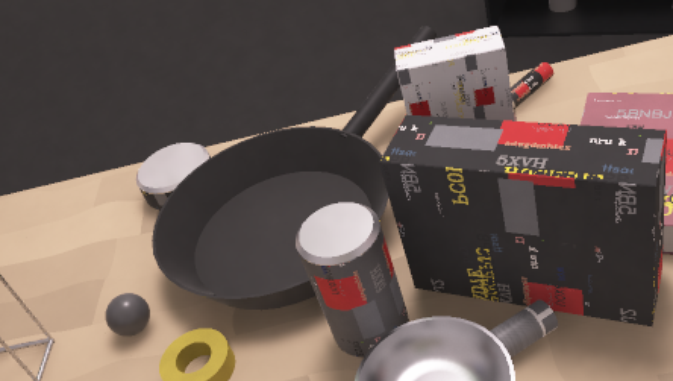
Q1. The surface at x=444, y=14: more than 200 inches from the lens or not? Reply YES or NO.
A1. NO

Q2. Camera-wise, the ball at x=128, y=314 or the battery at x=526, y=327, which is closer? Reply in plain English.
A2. The battery is nearer.

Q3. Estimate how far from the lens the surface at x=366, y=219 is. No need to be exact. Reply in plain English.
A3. Estimated at 22 inches.

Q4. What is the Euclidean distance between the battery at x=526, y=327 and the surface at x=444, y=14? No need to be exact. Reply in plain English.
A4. About 86 inches apart.

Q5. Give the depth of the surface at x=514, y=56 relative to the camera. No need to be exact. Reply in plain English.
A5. Around 91 inches.

